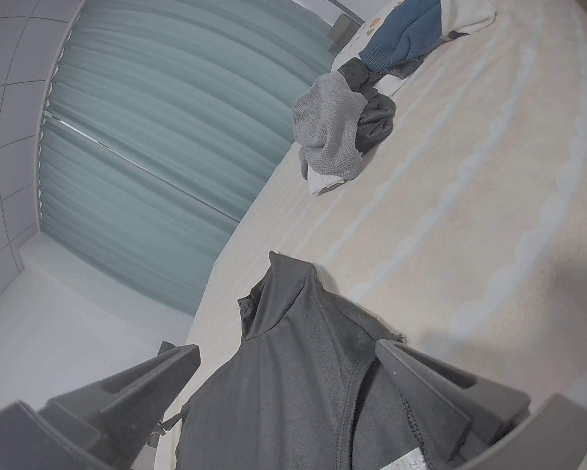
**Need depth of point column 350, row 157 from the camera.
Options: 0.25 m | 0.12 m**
0.25 m

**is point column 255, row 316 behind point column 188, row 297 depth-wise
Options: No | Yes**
No

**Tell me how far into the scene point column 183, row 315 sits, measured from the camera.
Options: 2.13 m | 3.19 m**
2.13 m

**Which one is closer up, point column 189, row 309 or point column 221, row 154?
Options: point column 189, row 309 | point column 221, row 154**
point column 221, row 154

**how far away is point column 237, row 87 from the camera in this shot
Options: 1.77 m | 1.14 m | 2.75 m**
1.14 m

